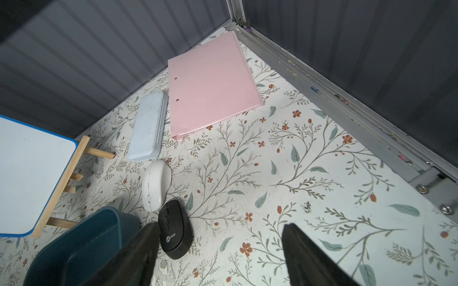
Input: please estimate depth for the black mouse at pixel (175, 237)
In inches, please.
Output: 11.4 in
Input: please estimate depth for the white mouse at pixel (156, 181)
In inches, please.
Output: 14.2 in
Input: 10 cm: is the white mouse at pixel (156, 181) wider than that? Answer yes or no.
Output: no
